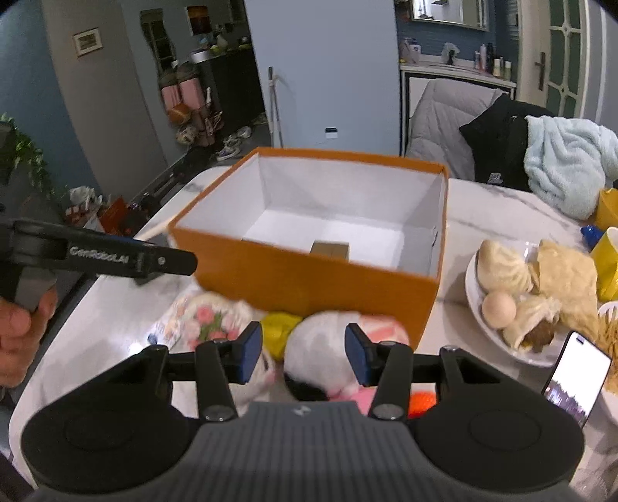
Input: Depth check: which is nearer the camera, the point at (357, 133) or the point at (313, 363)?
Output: the point at (313, 363)
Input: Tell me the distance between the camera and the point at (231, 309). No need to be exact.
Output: ~280 millimetres
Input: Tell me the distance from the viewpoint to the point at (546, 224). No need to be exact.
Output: ~393 millimetres
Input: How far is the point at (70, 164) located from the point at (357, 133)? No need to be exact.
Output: ~2075 millimetres
